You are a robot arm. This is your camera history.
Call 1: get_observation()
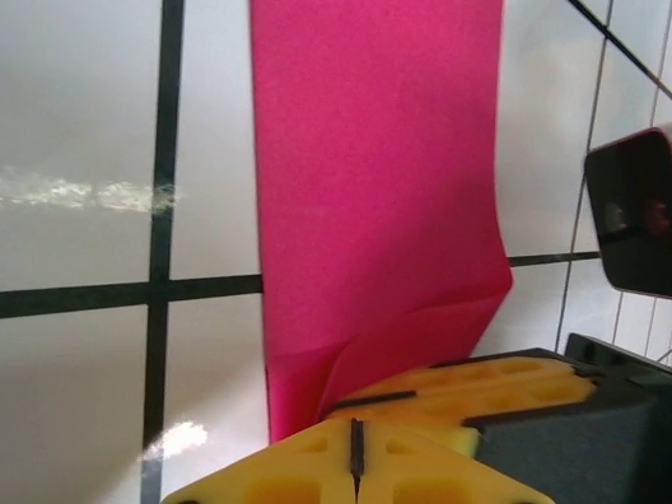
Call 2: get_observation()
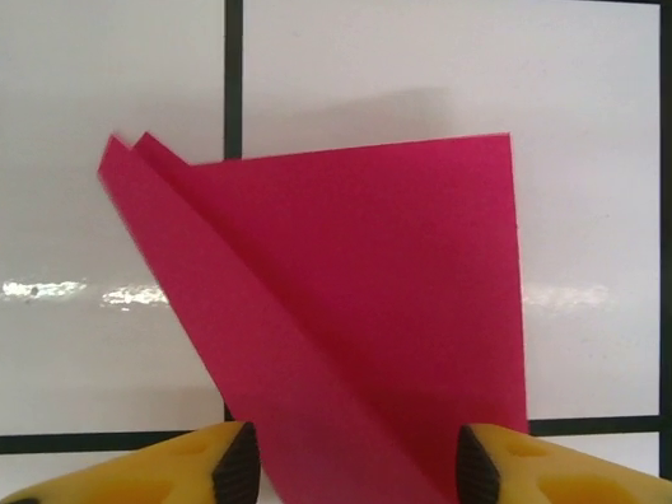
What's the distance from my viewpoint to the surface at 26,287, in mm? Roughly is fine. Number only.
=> 105
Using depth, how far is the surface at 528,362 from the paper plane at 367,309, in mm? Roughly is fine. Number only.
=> 41
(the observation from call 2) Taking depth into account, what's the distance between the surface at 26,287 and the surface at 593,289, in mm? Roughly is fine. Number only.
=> 124
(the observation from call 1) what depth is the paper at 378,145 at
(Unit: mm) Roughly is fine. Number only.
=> 123
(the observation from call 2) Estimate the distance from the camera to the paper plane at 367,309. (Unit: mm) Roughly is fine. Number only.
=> 102
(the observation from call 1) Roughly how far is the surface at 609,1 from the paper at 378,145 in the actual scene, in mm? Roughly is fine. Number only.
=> 165
